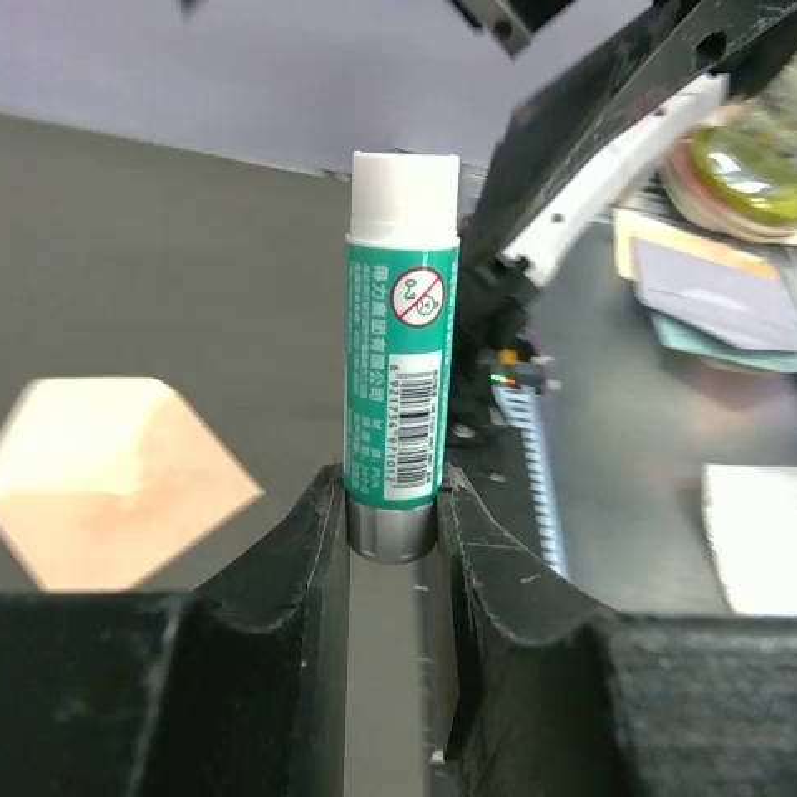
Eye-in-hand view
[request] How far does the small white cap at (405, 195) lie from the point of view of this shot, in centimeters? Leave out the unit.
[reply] 10.2
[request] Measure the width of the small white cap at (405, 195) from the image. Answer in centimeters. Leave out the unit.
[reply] 1.7
